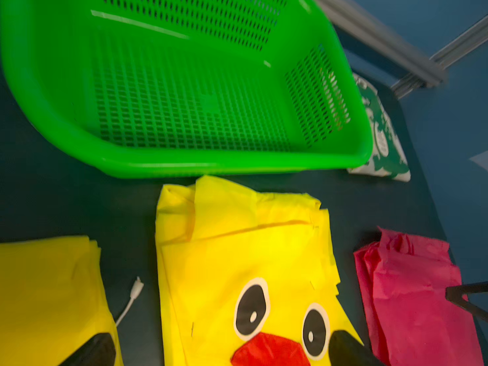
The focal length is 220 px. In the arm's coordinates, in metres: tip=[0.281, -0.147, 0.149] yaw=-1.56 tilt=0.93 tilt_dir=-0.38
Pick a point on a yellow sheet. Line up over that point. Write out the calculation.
Yellow sheet: at (234, 235)
Going straight down, the gripper lands at: (160, 306)
Error right in the picture ≈ 0.070 m
Error up in the picture ≈ 0.064 m
Picture right, in the arm's axes = (cos(yaw), sin(yaw)) = (cos(-1.56), sin(-1.56)) = (0.011, -1.000)
Picture up, in the arm's axes = (-sin(yaw), cos(yaw)) = (1.000, 0.011)
Move = error right × picture right + error up × picture up = 0.070 × (0.011, -1.000) + 0.064 × (1.000, 0.011) = (0.065, -0.069) m
Goal = tip + move = (0.281, -0.147) + (0.065, -0.069) = (0.346, -0.216) m
Distance to move = √(0.065² + (-0.069)²) = 0.095 m
Lined up before the move (within 0.02 m)? 0.095 ≥ 0.02, so no
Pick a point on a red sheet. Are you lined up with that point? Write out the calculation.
Red sheet: at (422, 331)
Going straight down, the gripper lands at: (160, 306)
Error right in the picture ≈ 0.396 m
Error up in the picture ≈ -0.045 m
Picture right, in the arm's axes = (cos(yaw), sin(yaw)) = (cos(-1.56), sin(-1.56)) = (0.011, -1.000)
Picture up, in the arm's axes = (-sin(yaw), cos(yaw)) = (1.000, 0.011)
Move = error right × picture right + error up × picture up = 0.396 × (0.011, -1.000) + (-0.045) × (1.000, 0.011) = (-0.041, -0.396) m
Goal = tip + move = (0.281, -0.147) + (-0.041, -0.396) = (0.240, -0.543) m
Distance to move = √((-0.041)² + (-0.396)²) = 0.398 m
Lined up (within 0.02 m)? 0.398 ≥ 0.02, so no
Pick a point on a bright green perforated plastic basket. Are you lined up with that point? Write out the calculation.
Bright green perforated plastic basket: at (159, 83)
Going straight down, the gripper lands at: (160, 306)
Error right in the picture ≈ -0.023 m
Error up in the picture ≈ 0.240 m
Picture right, in the arm's axes = (cos(yaw), sin(yaw)) = (cos(-1.56), sin(-1.56)) = (0.011, -1.000)
Picture up, in the arm's axes = (-sin(yaw), cos(yaw)) = (1.000, 0.011)
Move = error right × picture right + error up × picture up = -0.023 × (0.011, -1.000) + 0.240 × (1.000, 0.011) = (0.240, 0.026) m
Goal = tip + move = (0.281, -0.147) + (0.240, 0.026) = (0.521, -0.121) m
Distance to move = √(0.240² + 0.026²) = 0.241 m
Lined up (within 0.02 m)? 0.241 ≥ 0.02, so no
